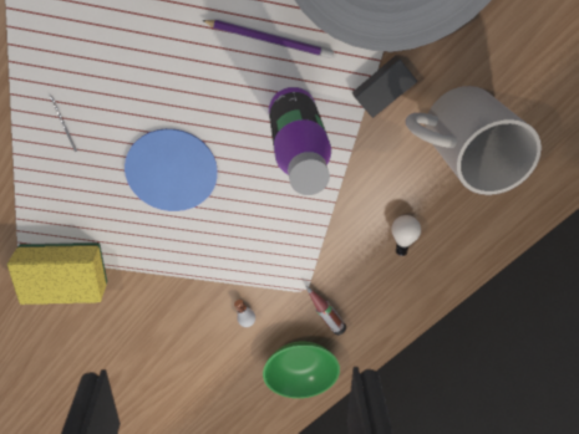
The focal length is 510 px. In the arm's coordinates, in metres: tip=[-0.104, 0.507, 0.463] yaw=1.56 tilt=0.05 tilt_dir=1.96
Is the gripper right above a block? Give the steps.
Block: at (384, 86)
Going straight down, the gripper lands at: (235, 39)
Gap right in the image ≈ 0.134 m
Gap up in the image ≈ -0.043 m
Image right, in the arm's axes = (cos(yaw), sin(yaw)) = (cos(1.56), sin(1.56)) = (0.011, 1.000)
Image up, in the arm's axes = (-sin(yaw), cos(yaw)) = (-1.000, 0.011)
Move = gap right × image right + gap up × image up = 0.134 × (0.011, 1.000) + (-0.043) × (-1.000, 0.011) = (0.044, 0.134) m
New position = tip + move = (-0.104, 0.507) + (0.044, 0.134) = (-0.060, 0.641) m
Length of the move = √(0.044² + 0.134²) = 0.141 m
Lined up (within 0.02 m)? 0.141 ≥ 0.02, so no
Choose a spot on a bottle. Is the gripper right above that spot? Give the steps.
Bottle: at (300, 139)
Going straight down, the gripper lands at: (235, 39)
Gap right in the image ≈ 0.048 m
Gap up in the image ≈ -0.051 m
Image right, in the arm's axes = (cos(yaw), sin(yaw)) = (cos(1.56), sin(1.56)) = (0.011, 1.000)
Image up, in the arm's axes = (-sin(yaw), cos(yaw)) = (-1.000, 0.011)
Move = gap right × image right + gap up × image up = 0.048 × (0.011, 1.000) + (-0.051) × (-1.000, 0.011) = (0.052, 0.047) m
New position = tip + move = (-0.104, 0.507) + (0.052, 0.047) = (-0.052, 0.554) m
Length of the move = √(0.052² + 0.047²) = 0.070 m
Lined up (within 0.02 m)? 0.070 ≥ 0.02, so no
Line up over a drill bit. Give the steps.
Drill bit: at (64, 124)
Going straight down, the gripper lands at: (235, 39)
Gap right in the image ≈ -0.168 m
Gap up in the image ≈ -0.076 m
Image right, in the arm's axes = (cos(yaw), sin(yaw)) = (cos(1.56), sin(1.56)) = (0.011, 1.000)
Image up, in the arm's axes = (-sin(yaw), cos(yaw)) = (-1.000, 0.011)
Move = gap right × image right + gap up × image up = -0.168 × (0.011, 1.000) + (-0.076) × (-1.000, 0.011) = (0.074, -0.169) m
New position = tip + move = (-0.104, 0.507) + (0.074, -0.169) = (-0.030, 0.338) m
Length of the move = √(0.074² + (-0.169)²) = 0.184 m
Already lined up (within 0.02 m)? 0.184 ≥ 0.02, so no
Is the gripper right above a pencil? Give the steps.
Pencil: at (269, 37)
Going straight down, the gripper lands at: (235, 39)
Gap right in the image ≈ 0.030 m
Gap up in the image ≈ 0.002 m
Image right, in the arm's axes = (cos(yaw), sin(yaw)) = (cos(1.56), sin(1.56)) = (0.011, 1.000)
Image up, in the arm's axes = (-sin(yaw), cos(yaw)) = (-1.000, 0.011)
Move = gap right × image right + gap up × image up = 0.030 × (0.011, 1.000) + 0.002 × (-1.000, 0.011) = (-0.002, 0.030) m
New position = tip + move = (-0.104, 0.507) + (-0.002, 0.030) = (-0.106, 0.537) m
Length of the move = √((-0.002)² + 0.030²) = 0.030 m
Lined up (within 0.02 m)? 0.030 ≥ 0.02, so no
